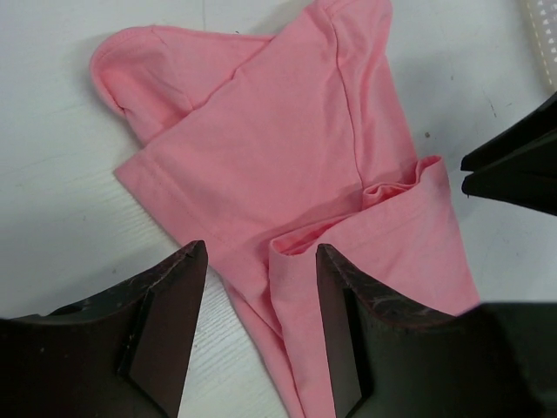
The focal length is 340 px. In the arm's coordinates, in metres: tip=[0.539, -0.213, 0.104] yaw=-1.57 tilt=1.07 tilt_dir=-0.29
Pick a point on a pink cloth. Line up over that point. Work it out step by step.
Pink cloth: at (279, 152)
Where the gripper would land: (211, 250)
Error right in the picture ≈ 0.044 m
Error up in the picture ≈ 0.068 m
Picture right, in the arm's axes = (cos(yaw), sin(yaw)) = (cos(-1.57), sin(-1.57)) = (0.001, -1.000)
Picture up, in the arm's axes = (-sin(yaw), cos(yaw)) = (1.000, 0.001)
Move = error right × picture right + error up × picture up = 0.044 × (0.001, -1.000) + 0.068 × (1.000, 0.001) = (0.068, -0.044) m
New position = tip + move = (0.539, -0.213) + (0.068, -0.044) = (0.607, -0.257) m
Length of the move = √(0.068² + (-0.044)²) = 0.081 m
Lined up before the move (within 0.02 m)? 0.081 ≥ 0.02, so no
